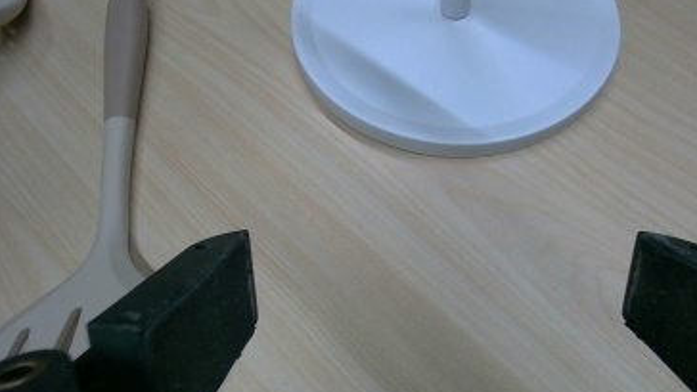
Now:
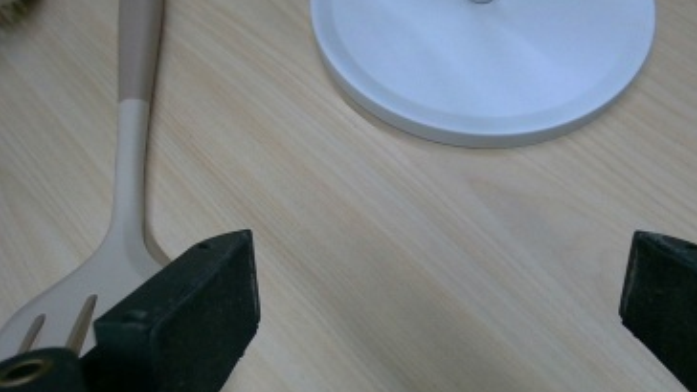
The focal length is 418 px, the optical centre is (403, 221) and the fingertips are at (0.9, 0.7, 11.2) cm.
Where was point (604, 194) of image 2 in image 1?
[575, 198]
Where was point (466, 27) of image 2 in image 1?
[441, 42]
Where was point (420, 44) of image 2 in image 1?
[397, 59]
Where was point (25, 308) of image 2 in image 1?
[10, 323]
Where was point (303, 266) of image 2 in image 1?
[285, 275]
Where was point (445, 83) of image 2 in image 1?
[421, 95]
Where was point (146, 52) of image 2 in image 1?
[132, 72]
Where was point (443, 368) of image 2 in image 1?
[422, 370]
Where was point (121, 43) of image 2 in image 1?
[107, 63]
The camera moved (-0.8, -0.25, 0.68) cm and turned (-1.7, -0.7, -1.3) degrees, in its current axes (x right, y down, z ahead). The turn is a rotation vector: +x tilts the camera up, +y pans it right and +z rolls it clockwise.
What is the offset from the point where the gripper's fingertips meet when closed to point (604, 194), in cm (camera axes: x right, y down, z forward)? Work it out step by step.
In image 1: (575, 198)
Lens distortion: small
With the camera's turn undone = (575, 198) rotated by (1.7, 0.7, 1.3) degrees = (582, 189)
Parallax in x = 582 − 604 = -22 px
Pixels from centre = 582 − 403 = 179 px
Depth = (focal length × move right − pixels from centre × move ahead) / parallax = (418 × (-0.8) − 179 × 0.68) / (-22) = (-334.4 − 121.72) / (-22) = -456.12 / (-22) = 20.7 cm
Right of the camera = (x − centre x) × depth / focal length = (604 − 403) × 20.7 / 418 = 10.0 cm
Down from the camera = (y − centre y) × depth / focal length = (194 − 221) × 20.7 / 418 = -1.3 cm
Offset = (right, down, depth) − fingertips = (10.0, -1.3, 20.7) − (0.9, 0.7, 11.2) = (9.1, -2.0, 9.5) cm
Would closing now pinch that exact spot? no
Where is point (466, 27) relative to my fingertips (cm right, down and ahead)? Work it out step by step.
In image 1: (441, 42)
Lens distortion: small
With the camera's turn undone = (441, 42) rotated by (1.7, 0.7, 1.3) degrees = (451, 28)
Parallax in x = 451 − 466 = -15 px
Pixels from centre = 451 − 403 = 48 px
Depth = (focal length × move right − pixels from centre × move ahead) / parallax = (418 × (-0.8) − 48 × 0.68) / (-15) = (-334.4 − 32.64) / (-15) = -367.04 / (-15) = 24.5 cm
Right of the camera = (x − centre x) × depth / focal length = (466 − 403) × 24.5 / 418 = 3.7 cm
Down from the camera = (y − centre y) × depth / focal length = (27 − 221) × 24.5 / 418 = -11.4 cm
Offset = (right, down, depth) − fingertips = (3.7, -11.4, 24.5) − (0.9, 0.7, 11.2) = (2.8, -12.1, 13.3) cm
Would closing now pinch that exact spot? no
